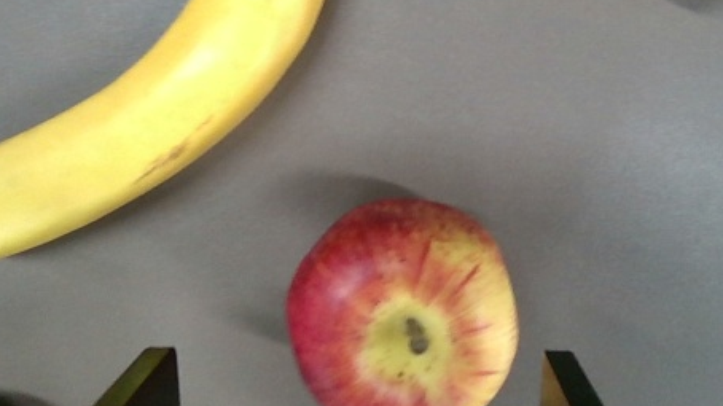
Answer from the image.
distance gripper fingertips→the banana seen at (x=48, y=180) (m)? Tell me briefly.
Distance from the fingertips to the banana: 0.12 m.
